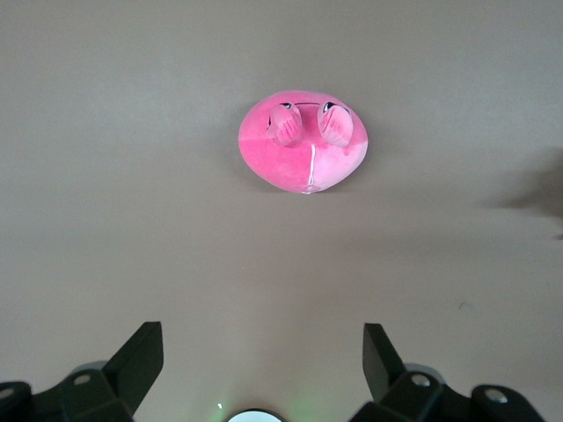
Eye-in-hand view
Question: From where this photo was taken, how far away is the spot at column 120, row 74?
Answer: The spot at column 120, row 74 is at a depth of 571mm.

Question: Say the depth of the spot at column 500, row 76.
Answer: Looking through the camera, the spot at column 500, row 76 is about 549mm away.

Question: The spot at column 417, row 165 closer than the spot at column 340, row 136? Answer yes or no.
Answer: no

